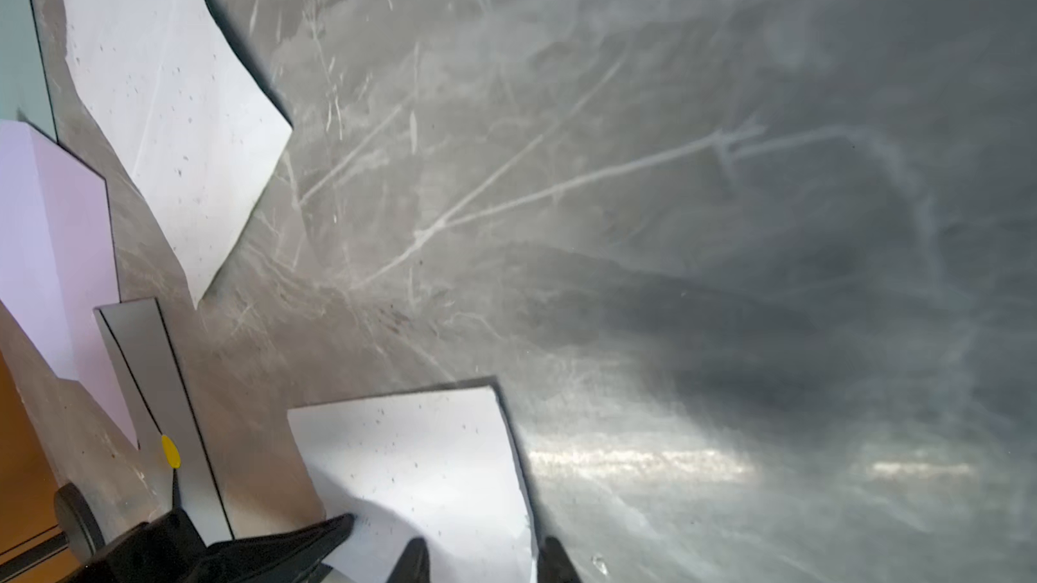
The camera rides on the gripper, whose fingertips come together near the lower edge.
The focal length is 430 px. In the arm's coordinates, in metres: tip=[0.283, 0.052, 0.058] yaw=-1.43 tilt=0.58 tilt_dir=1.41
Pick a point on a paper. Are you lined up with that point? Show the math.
Paper: pixel (198, 135)
Spot straight below the gripper: (571, 445)
Error right in the picture ≈ -0.188 m
Error up in the picture ≈ 0.091 m
Picture right, in the arm's axes = (cos(yaw), sin(yaw)) = (cos(-1.43), sin(-1.43)) = (0.140, -0.990)
Picture up, in the arm's axes = (-sin(yaw), cos(yaw)) = (0.990, 0.140)
Move = error right × picture right + error up × picture up = -0.188 × (0.140, -0.990) + 0.091 × (0.990, 0.140) = (0.064, 0.199) m
Target = tip + move = (0.283, 0.052) + (0.064, 0.199) = (0.347, 0.251) m
Distance to move = √(0.064² + 0.199²) = 0.209 m
Lined up (within 0.02 m)? 0.209 ≥ 0.02, so no
